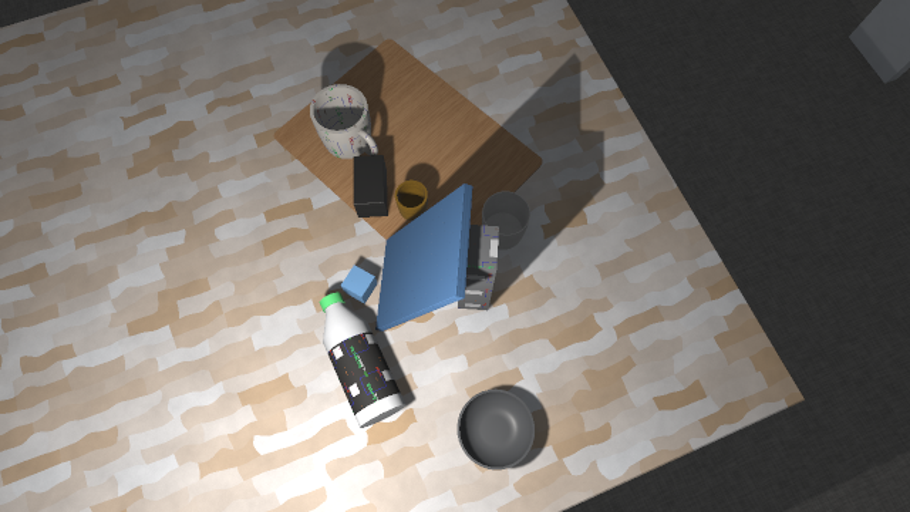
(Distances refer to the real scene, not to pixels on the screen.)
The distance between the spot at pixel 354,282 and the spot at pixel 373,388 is 5.9 inches.
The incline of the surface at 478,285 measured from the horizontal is 90 degrees.
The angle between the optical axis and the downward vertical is 20 degrees.
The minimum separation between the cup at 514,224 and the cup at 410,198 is 3.1 inches.
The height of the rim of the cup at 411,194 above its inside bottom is 1.4 inches.
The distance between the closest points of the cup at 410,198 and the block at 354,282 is 3.9 inches.
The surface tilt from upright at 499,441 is 89 degrees.
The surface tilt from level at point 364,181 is 0 degrees.
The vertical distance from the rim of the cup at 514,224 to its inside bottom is 2.4 inches.
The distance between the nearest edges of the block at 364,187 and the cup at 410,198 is 0.5 inches.
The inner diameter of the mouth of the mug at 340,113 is 2.8 inches.
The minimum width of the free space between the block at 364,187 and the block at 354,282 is 3.2 inches.
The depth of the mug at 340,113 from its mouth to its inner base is 2.9 inches.
